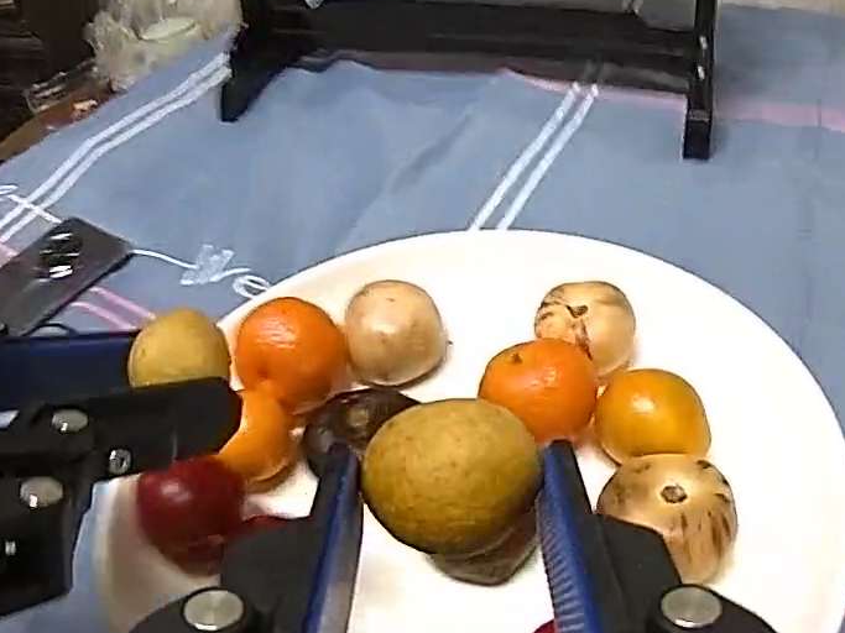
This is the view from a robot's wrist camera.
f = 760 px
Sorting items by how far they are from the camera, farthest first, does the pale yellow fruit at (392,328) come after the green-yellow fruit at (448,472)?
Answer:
no
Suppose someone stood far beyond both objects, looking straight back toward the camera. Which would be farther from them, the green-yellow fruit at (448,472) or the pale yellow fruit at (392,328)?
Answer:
the green-yellow fruit
